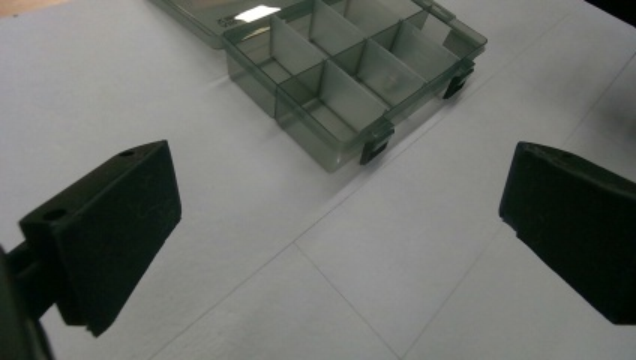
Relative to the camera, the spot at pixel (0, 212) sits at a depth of 18.9 cm.
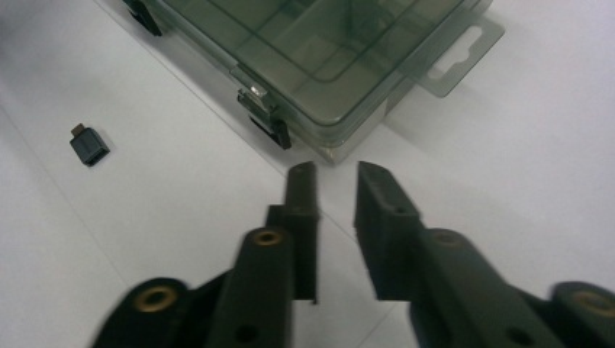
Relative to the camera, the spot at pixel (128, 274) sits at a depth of 15.7 cm.
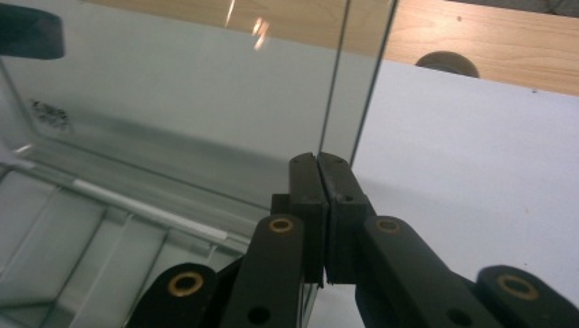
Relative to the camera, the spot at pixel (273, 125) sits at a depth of 21.1 cm.
